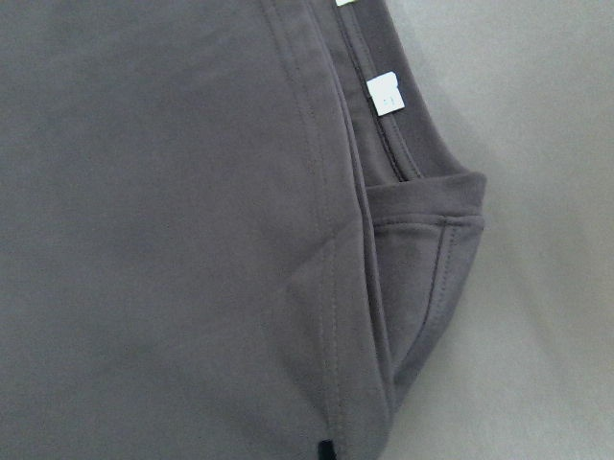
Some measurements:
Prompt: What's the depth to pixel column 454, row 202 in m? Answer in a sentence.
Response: I'd estimate 0.186 m.

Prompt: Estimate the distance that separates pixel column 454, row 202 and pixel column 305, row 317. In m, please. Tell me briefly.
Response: roughly 0.080 m

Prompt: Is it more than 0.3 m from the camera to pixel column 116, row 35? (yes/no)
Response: no

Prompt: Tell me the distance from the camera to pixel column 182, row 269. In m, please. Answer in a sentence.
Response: The camera is 0.215 m from pixel column 182, row 269.

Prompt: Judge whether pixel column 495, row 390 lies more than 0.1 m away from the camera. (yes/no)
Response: yes

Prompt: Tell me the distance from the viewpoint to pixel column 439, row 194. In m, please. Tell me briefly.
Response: Estimated at 0.187 m.

